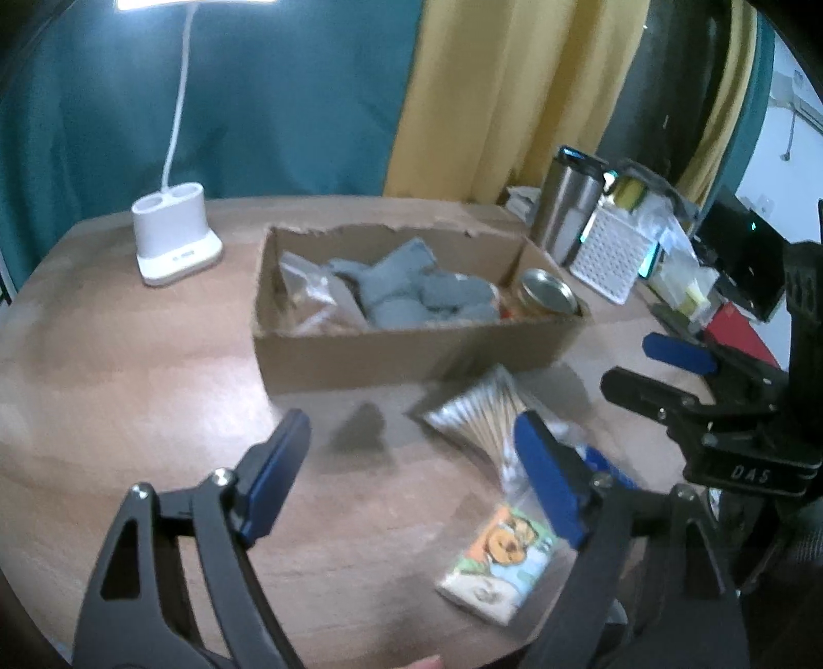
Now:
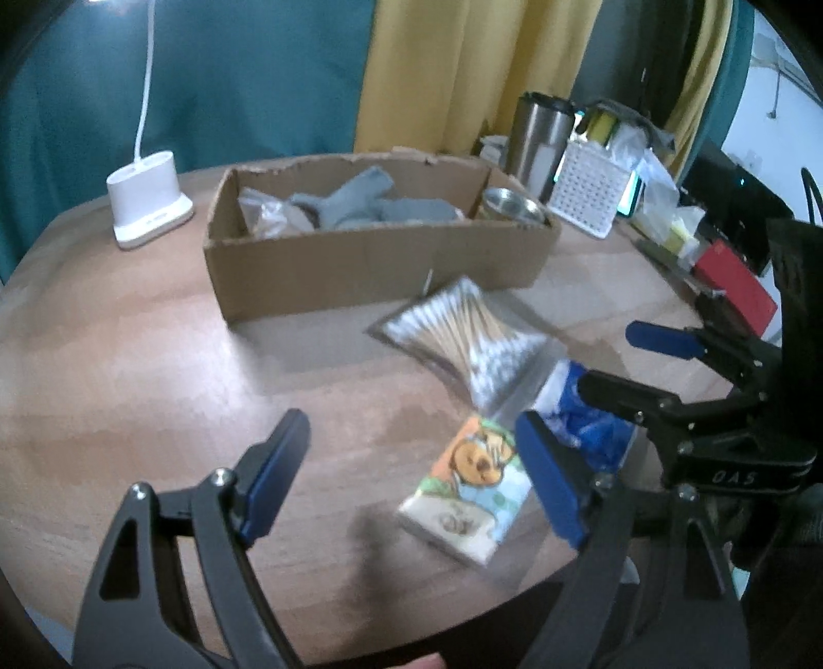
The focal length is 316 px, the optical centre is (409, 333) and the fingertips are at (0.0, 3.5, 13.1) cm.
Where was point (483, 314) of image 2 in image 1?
[516, 406]
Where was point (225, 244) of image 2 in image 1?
[276, 335]
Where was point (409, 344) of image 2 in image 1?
[449, 433]
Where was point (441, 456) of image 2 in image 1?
[477, 540]
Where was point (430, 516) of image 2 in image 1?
[466, 590]
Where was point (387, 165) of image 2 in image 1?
[429, 237]
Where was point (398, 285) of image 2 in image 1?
[438, 370]
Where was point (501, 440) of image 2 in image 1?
[526, 526]
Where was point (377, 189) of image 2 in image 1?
[419, 264]
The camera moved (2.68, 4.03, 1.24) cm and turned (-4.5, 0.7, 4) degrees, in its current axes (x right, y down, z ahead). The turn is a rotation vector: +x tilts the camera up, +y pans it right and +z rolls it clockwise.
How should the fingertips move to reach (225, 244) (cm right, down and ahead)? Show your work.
Same point in image 1: (276, 335)
Lens distortion: too large to triangulate
Estimated depth: about 14.3 cm
Right of the camera: about -9.8 cm
Down from the camera: about -4.7 cm
Offset = (right, down, depth) - fingertips = (-9.8, -4.7, 14.3) - (0.0, 3.5, 13.1) = (-9.8, -8.2, 1.2) cm
Between the fingers? no
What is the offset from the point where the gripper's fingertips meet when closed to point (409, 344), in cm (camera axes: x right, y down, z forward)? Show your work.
Same point in image 1: (449, 433)
Lens distortion: small
With the camera's turn undone = (449, 433) rotated by (4.5, -0.7, -4) degrees = (450, 403)
Disparity in y = 403 - 344 = 59 px
Pixels from centre = 403 - 333 = 70 px
Depth = (focal length * move down - pixels from centre * move ahead) / disparity = (316 * 4.03 - 70 * 1.24) / 59 = (1273.48 - 86.8) / 59 = 1186.68 / 59 = 20.1 cm
Right of the camera = (x - centre x) * depth / focal length = (409 - 409) * 20.1 / 316 = 0.0 cm
Down from the camera = (y - centre y) * depth / focal length = (344 - 333) * 20.1 / 316 = 0.7 cm
Offset = (right, down, depth) - fingertips = (0.0, 0.7, 20.1) - (0.0, 3.5, 13.1) = (0.0, -2.8, 7.0) cm
Between the fingers? no
